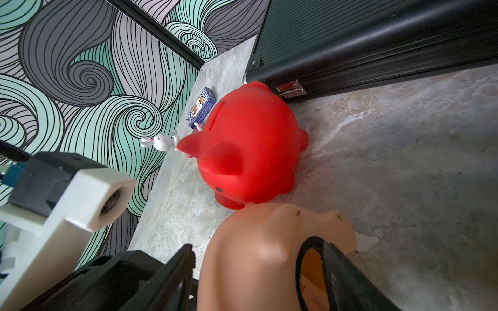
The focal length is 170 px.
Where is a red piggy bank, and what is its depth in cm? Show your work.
Pixel: (248, 145)
Opposite edges: (206, 182), (294, 115)
Span in pixels = sqrt((294 - 206)^2 + (182 - 115)^2) = 111 px
Real span ≈ 10.3 cm
Depth = focal length * real span / span in pixels = 170 * 10.3 / 111 = 15.8 cm
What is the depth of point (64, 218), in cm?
9.5
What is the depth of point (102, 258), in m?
0.144
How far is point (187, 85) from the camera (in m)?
0.649
